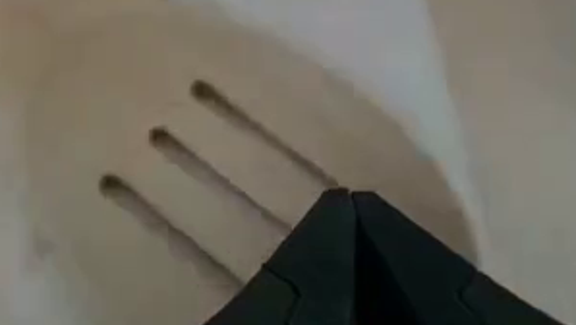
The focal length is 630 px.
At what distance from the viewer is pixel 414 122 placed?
0.425 ft

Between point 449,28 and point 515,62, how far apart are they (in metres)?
0.02

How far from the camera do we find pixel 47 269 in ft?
0.40

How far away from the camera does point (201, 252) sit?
118 mm

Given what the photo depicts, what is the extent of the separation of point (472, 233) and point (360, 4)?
55 mm

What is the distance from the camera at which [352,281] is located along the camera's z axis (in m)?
0.07

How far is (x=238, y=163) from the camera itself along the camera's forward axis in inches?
4.79

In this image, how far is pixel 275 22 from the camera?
0.449 feet

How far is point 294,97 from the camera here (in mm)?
127

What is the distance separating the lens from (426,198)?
0.398 feet

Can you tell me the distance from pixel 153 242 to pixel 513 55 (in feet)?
0.28

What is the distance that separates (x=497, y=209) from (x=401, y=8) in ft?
0.16

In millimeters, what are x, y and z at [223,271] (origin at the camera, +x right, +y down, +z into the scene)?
(-12, 20, 117)

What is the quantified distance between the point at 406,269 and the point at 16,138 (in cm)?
8.6

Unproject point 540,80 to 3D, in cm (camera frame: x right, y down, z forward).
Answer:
(5.4, -1.8, 13.2)

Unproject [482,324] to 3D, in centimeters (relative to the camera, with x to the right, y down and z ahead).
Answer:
(1.9, 1.6, 6.3)

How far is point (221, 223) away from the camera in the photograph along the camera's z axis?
0.12 m

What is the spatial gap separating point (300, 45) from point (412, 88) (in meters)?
0.03
